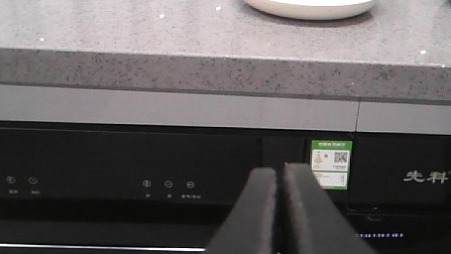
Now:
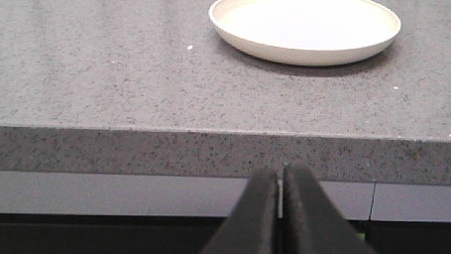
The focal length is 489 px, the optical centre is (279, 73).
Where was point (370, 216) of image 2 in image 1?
[356, 128]
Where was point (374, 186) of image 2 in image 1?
[358, 103]
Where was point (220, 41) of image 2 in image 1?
[242, 3]
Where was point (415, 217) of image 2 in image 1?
[390, 128]
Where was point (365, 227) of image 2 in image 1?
[352, 138]
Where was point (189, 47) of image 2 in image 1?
[218, 8]
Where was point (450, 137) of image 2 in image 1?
[412, 62]
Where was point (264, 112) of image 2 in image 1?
[277, 47]
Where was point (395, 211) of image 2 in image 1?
[375, 123]
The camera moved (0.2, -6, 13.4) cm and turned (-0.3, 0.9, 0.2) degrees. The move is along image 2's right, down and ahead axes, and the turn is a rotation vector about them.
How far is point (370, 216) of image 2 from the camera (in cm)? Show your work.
In image 1: (356, 128)
Lens distortion: small
Corrected for the turn = (356, 128) rotated by (0.3, -0.9, -0.2) degrees = (348, 125)
Shift in y = 125 - 216 = -91 px
Pixels from centre = 125 - 73 = 52 px
Depth = (focal length * move down - pixels from centre * move ahead) / shift = (489 * (-6) - 52 * 13.4) / (-91) = (-2934 - 696.8) / (-91) = -3630.8 / (-91) = 39.9 cm
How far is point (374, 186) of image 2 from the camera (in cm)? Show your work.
In image 1: (358, 103)
Lens distortion: small
Corrected for the turn = (358, 103) rotated by (0.3, -0.9, -0.2) degrees = (350, 100)
Shift in y = 100 - 186 = -86 px
Pixels from centre = 100 - 73 = 27 px
Depth = (focal length * move down - pixels from centre * move ahead) / shift = (489 * (-6) - 27 * 13.4) / (-86) = (-2934 - 361.8) / (-86) = -3295.8 / (-86) = 38.3 cm
